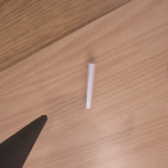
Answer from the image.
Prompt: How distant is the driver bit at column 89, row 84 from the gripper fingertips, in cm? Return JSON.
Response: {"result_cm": 5.8}

